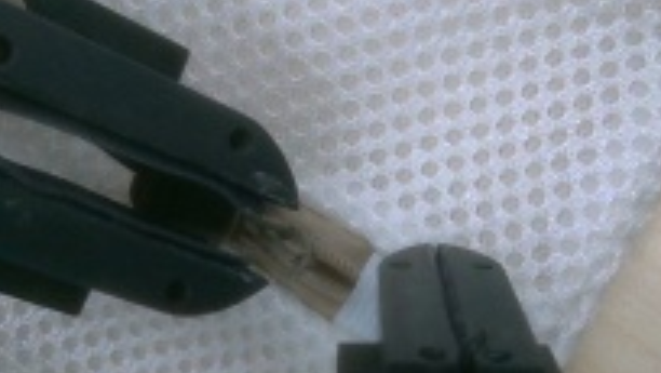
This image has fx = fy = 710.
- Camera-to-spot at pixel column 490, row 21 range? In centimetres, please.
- 11.9 cm
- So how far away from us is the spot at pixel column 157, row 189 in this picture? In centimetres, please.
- 9.8 cm
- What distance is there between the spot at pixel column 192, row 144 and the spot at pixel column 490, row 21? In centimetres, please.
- 5.6 cm
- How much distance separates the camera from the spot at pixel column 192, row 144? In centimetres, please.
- 9.1 cm
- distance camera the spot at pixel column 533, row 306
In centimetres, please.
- 10.9 cm
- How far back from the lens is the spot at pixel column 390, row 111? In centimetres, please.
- 12.0 cm
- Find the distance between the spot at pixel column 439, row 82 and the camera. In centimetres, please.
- 11.9 cm
